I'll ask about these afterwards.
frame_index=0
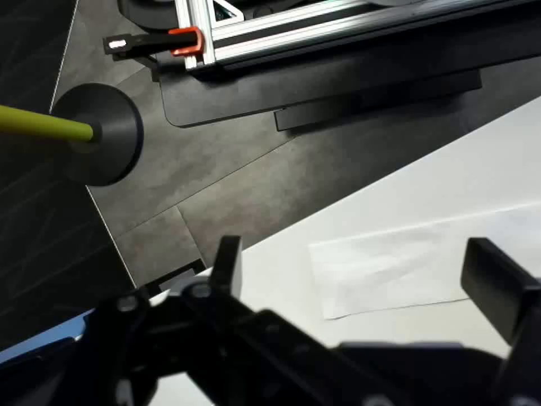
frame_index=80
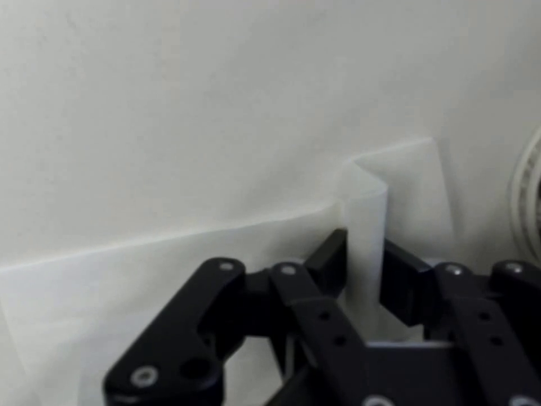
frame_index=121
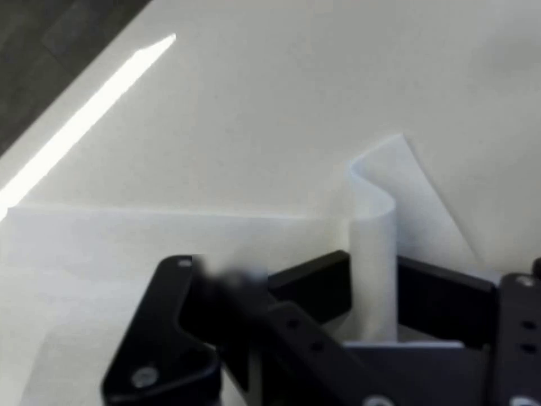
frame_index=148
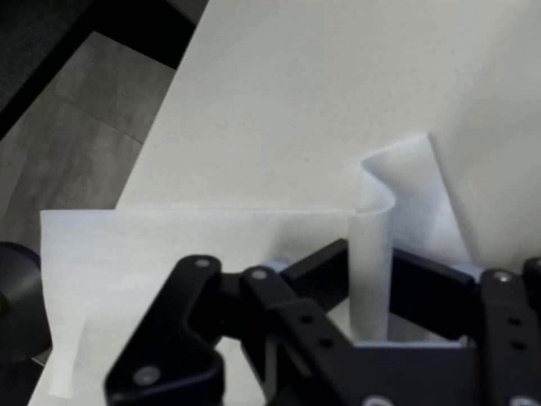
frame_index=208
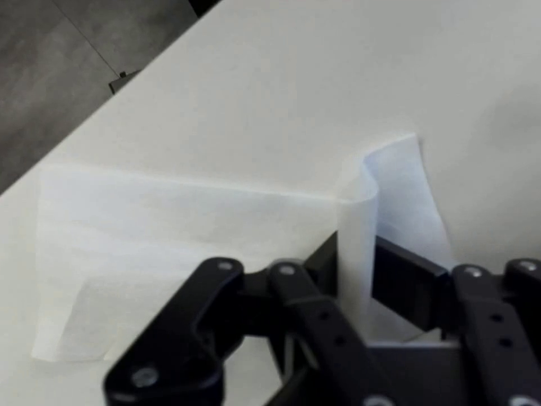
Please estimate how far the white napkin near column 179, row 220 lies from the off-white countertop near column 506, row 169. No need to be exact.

Approximately 0.14 m.

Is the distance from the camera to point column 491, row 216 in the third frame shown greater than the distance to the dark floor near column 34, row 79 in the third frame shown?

no

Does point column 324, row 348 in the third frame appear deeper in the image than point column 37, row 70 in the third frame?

no

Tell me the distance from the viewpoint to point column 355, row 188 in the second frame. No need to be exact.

Roughly 0.16 m from the viewpoint.

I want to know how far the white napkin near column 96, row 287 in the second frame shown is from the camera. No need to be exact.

0.16 m or so.

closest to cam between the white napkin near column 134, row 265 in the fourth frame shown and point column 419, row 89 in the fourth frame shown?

Point column 419, row 89 in the fourth frame shown, I think.

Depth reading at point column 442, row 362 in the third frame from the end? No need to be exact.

0.09 m or so.

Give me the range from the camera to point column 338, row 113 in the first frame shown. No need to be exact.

Estimated at 1.28 m.

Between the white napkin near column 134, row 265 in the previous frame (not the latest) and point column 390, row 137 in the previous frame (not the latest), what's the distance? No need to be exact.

About 0.12 m.

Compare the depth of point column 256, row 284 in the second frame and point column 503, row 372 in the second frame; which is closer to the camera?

Point column 503, row 372 in the second frame is nearer.

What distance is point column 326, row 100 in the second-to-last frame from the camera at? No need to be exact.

It's 0.15 m away.

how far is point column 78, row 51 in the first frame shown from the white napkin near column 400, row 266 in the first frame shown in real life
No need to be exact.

The distance is about 1.51 m.

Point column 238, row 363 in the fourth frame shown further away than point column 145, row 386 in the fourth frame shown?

yes

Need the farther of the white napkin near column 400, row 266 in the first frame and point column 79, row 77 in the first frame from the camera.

Point column 79, row 77 in the first frame, I'd say.

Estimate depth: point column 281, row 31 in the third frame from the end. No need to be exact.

Its depth is about 0.16 m.

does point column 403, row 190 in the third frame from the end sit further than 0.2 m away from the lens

no

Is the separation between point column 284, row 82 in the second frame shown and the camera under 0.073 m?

no

